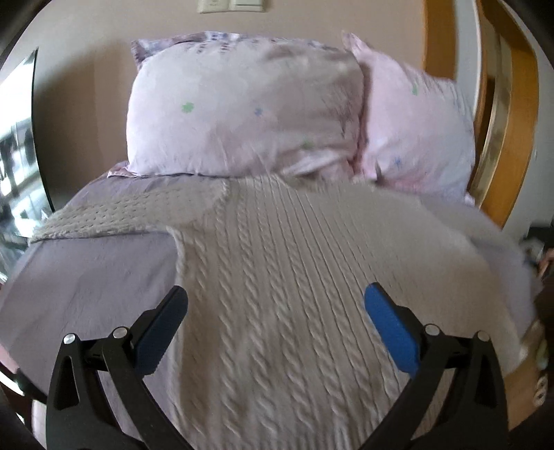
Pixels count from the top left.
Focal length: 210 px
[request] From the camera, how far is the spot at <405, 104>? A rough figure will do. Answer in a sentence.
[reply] By my estimate, the spot at <405, 104> is 39 cm from the camera.
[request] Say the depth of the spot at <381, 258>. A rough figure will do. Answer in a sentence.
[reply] The distance from the camera to the spot at <381, 258> is 25 cm.
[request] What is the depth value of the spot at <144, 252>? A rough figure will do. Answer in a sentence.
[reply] The range from the camera to the spot at <144, 252> is 23 cm.
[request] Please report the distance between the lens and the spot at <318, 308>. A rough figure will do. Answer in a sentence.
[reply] By my estimate, the spot at <318, 308> is 19 cm from the camera.
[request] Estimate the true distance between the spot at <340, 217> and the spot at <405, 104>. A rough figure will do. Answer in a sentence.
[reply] Taking depth into account, the spot at <340, 217> and the spot at <405, 104> are 36 cm apart.
